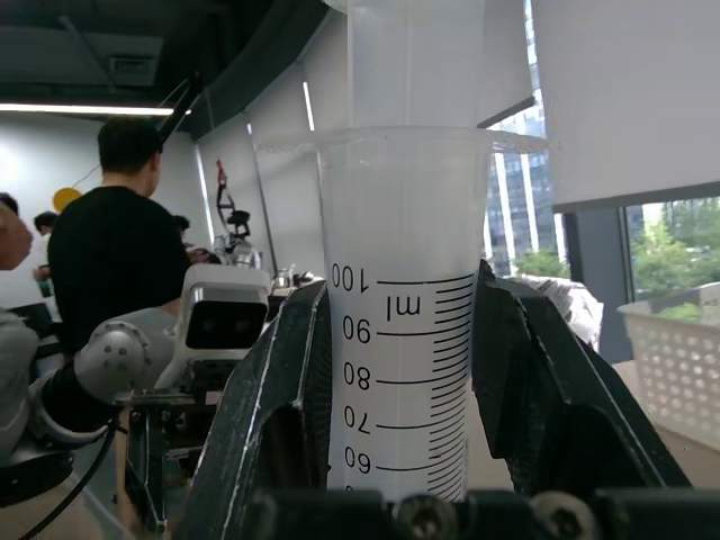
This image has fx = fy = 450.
the graduated barrel depth value (cm) = 9
